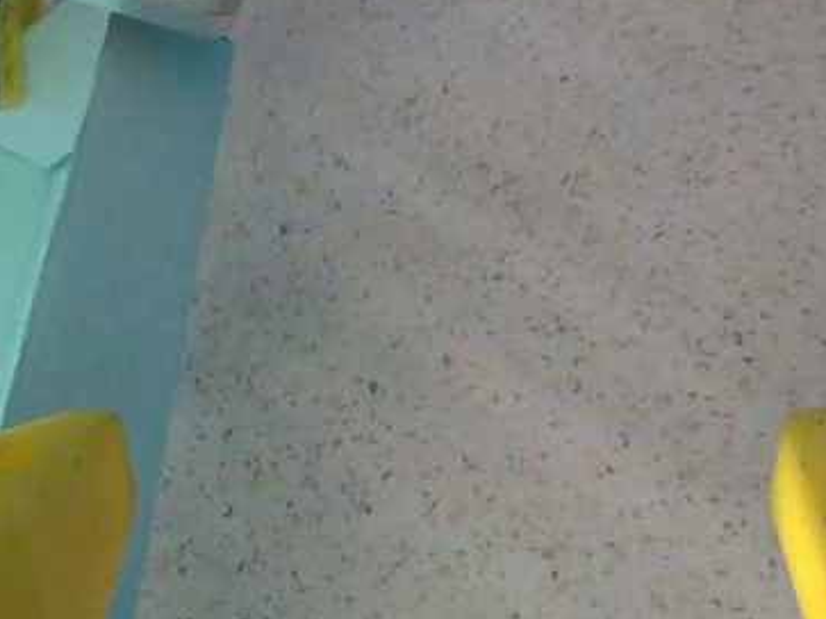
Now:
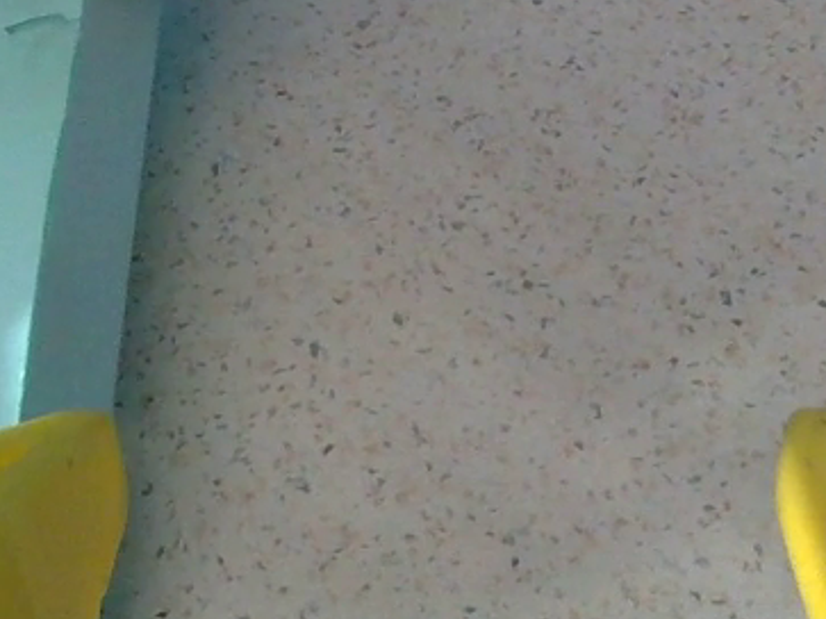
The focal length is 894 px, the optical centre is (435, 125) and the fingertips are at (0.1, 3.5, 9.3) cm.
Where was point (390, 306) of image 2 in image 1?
[439, 348]
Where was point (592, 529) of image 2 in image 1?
[623, 544]
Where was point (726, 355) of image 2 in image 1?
[739, 389]
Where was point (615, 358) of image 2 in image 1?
[640, 393]
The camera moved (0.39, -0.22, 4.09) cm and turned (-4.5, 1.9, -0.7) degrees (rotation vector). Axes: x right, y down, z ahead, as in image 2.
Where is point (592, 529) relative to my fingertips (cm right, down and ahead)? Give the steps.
Same point in image 1: (623, 544)
Lens distortion: small
With the camera's turn undone = (623, 544) rotated by (4.5, -1.9, 0.7) degrees = (582, 461)
Parallax in y = 461 - 529 = -68 px
Pixels from centre = 461 - 125 = 336 px
Depth = (focal length × move down - pixels from centre × move ahead) / parallax = (894 × (-0.22) - 336 × 4.09) / (-68) = (-196.68 - 1374.24) / (-68) = -1570.92 / (-68) = 23.1 cm
Right of the camera = (x - centre x) × depth / focal length = (592 - 435) × 23.1 / 894 = 4.1 cm
Down from the camera = (y - centre y) × depth / focal length = (529 - 125) × 23.1 / 894 = 10.4 cm
Offset = (right, down, depth) - fingertips = (4.1, 10.4, 23.1) - (0.1, 3.5, 9.3) = (4.0, 6.9, 13.8) cm
Would closing now pinch that exact spot? no
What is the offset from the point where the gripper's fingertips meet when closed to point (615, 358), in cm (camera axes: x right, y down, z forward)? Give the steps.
Same point in image 1: (640, 393)
Lens distortion: small
With the camera's turn undone = (640, 393) rotated by (4.5, -1.9, 0.7) degrees = (602, 319)
Parallax in y = 319 - 358 = -39 px
Pixels from centre = 319 - 125 = 194 px
Depth = (focal length × move down - pixels from centre × move ahead) / parallax = (894 × (-0.22) - 194 × 4.09) / (-39) = (-196.68 - 793.46) / (-39) = -990.14 / (-39) = 25.4 cm
Right of the camera = (x - centre x) × depth / focal length = (615 - 435) × 25.4 / 894 = 5.1 cm
Down from the camera = (y - centre y) × depth / focal length = (358 - 125) × 25.4 / 894 = 6.6 cm
Offset = (right, down, depth) - fingertips = (5.1, 6.6, 25.4) - (0.1, 3.5, 9.3) = (5.0, 3.1, 16.1) cm
Would closing now pinch that exact spot? no
